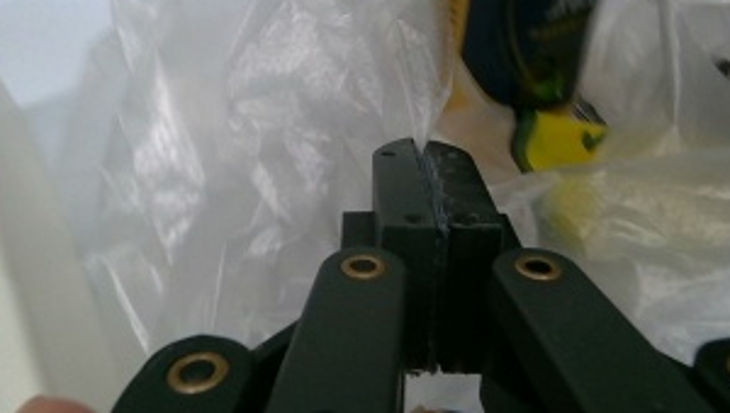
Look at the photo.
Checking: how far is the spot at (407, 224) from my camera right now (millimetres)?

84

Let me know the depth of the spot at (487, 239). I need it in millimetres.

84

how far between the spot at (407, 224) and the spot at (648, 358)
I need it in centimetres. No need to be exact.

4

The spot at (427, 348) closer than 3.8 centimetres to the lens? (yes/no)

no

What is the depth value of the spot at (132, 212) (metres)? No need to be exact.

0.17

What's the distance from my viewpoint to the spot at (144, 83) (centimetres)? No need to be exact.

20

